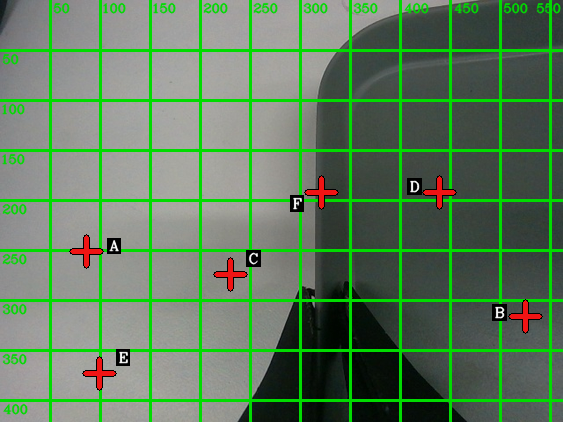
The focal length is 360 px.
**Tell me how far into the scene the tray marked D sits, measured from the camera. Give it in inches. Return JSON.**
{"value_in": 4.4}

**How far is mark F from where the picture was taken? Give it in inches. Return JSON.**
{"value_in": 4.4}

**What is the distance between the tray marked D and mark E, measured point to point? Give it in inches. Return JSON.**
{"value_in": 5.1}

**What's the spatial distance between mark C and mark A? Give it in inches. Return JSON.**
{"value_in": 2.5}

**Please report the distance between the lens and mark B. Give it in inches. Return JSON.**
{"value_in": 3.7}

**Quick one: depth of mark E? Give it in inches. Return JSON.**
{"value_in": 4.9}

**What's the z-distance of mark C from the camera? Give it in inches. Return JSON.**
{"value_in": 5.1}

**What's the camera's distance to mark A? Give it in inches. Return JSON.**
{"value_in": 5.7}

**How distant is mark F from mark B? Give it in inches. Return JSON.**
{"value_in": 2.6}

